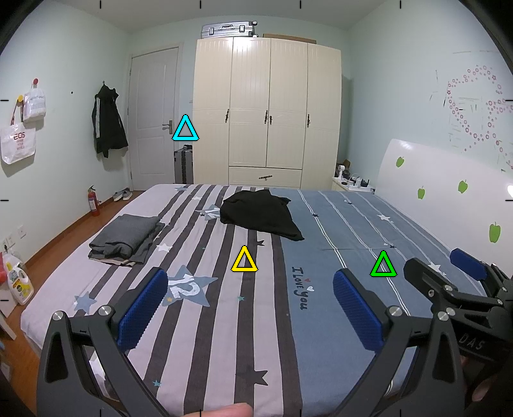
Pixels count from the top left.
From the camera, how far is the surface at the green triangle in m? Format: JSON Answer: {"result_m": 0.68}
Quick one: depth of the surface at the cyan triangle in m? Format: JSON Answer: {"result_m": 2.43}
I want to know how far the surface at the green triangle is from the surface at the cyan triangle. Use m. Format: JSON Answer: {"result_m": 2.65}
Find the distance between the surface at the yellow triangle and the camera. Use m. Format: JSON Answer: {"result_m": 0.71}
